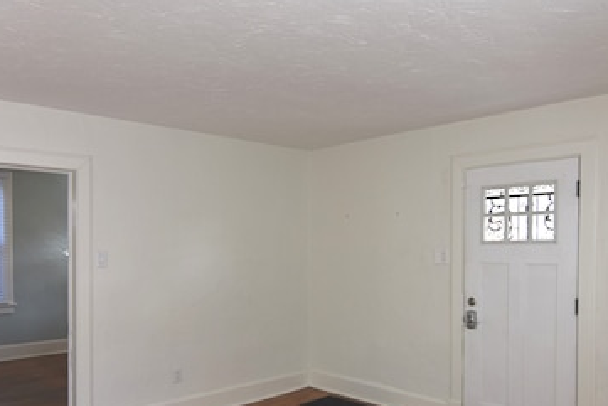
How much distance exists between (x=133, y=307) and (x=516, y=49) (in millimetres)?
3163

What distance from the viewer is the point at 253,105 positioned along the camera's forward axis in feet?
12.5

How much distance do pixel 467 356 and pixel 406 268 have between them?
884 mm

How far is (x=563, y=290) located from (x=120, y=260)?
10.6ft

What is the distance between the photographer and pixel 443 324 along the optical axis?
4.45 metres

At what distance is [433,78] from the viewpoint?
3288 mm

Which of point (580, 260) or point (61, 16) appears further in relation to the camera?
point (580, 260)

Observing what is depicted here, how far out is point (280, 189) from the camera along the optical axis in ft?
17.7

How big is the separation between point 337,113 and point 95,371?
263 cm

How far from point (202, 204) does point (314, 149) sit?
1394mm

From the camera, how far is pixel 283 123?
440 centimetres

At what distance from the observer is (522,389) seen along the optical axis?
3.97 m

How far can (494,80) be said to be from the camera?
11.0ft

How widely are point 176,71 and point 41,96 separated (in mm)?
1105

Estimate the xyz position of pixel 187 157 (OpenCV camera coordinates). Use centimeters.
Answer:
(-99, -37, 465)

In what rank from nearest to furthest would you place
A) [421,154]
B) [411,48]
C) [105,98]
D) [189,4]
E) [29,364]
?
[189,4]
[411,48]
[105,98]
[421,154]
[29,364]

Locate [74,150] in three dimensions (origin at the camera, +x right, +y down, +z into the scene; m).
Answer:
(-1.67, -0.37, 3.95)

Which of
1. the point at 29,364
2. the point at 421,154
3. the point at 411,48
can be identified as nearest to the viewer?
the point at 411,48

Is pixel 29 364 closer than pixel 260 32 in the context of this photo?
No

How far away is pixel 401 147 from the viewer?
191 inches

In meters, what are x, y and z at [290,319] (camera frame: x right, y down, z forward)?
(-0.14, 1.17, 5.38)

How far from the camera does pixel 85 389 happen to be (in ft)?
12.6

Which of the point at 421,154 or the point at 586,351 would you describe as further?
the point at 421,154
